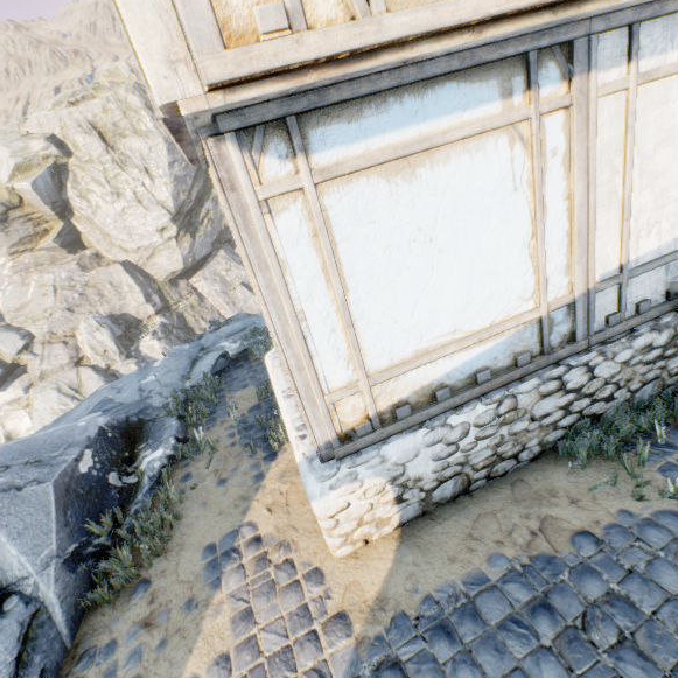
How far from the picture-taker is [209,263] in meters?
32.2

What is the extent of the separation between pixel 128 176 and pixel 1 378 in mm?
16681

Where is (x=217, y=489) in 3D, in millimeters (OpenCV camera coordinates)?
(-1666, 2061, 5147)

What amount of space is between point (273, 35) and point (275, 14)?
89 mm

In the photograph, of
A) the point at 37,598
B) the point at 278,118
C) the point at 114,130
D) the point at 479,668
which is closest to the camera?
the point at 278,118

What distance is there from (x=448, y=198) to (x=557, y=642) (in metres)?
3.46

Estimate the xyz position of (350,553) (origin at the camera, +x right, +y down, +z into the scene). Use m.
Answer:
(0.12, 2.17, 3.82)

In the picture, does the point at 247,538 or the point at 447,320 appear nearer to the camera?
the point at 447,320

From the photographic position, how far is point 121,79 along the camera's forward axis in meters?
29.8

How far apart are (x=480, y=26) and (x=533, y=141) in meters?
1.22

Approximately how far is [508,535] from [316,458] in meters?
1.94

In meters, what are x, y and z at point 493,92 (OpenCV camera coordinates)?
(1.21, -1.93, 2.90)

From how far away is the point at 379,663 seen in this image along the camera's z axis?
2.96 meters

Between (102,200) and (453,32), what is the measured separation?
110ft

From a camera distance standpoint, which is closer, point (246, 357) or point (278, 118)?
point (278, 118)

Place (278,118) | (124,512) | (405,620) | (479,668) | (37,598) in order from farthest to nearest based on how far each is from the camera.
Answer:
1. (124,512)
2. (37,598)
3. (405,620)
4. (479,668)
5. (278,118)

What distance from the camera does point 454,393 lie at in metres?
3.82

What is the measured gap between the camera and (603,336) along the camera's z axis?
162 inches

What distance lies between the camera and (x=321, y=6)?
6.18 ft

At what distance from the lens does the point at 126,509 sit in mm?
5115

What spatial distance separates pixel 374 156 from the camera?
9.04 feet

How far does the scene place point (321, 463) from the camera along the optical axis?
3604 millimetres

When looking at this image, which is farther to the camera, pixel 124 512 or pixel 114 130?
pixel 114 130
